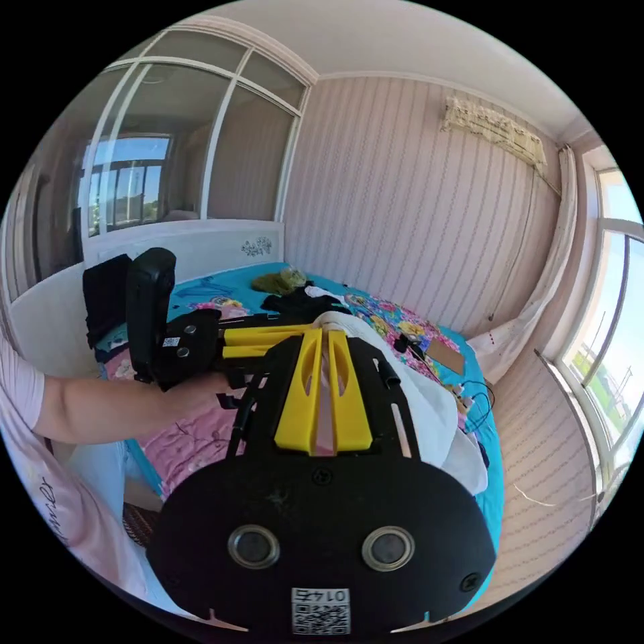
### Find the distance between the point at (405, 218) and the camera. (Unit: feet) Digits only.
4

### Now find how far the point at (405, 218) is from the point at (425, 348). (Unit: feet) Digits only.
3

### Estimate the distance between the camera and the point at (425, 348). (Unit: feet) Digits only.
4

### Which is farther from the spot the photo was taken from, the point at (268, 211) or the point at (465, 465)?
point at (268, 211)

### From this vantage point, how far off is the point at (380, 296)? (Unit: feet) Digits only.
5

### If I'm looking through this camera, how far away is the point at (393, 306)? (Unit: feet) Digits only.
5

